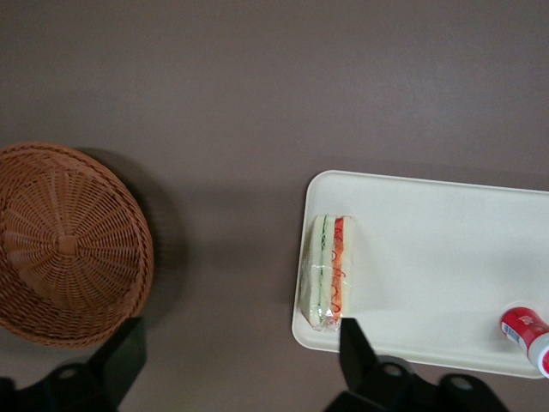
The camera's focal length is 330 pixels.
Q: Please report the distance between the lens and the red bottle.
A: Estimated at 42.6 centimetres.
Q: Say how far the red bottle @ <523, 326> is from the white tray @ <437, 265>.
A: I get 12.5 centimetres.
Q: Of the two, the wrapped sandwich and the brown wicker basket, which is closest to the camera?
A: The closer one is the wrapped sandwich.
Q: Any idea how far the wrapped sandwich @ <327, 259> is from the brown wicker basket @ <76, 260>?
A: Looks like 37.2 centimetres.
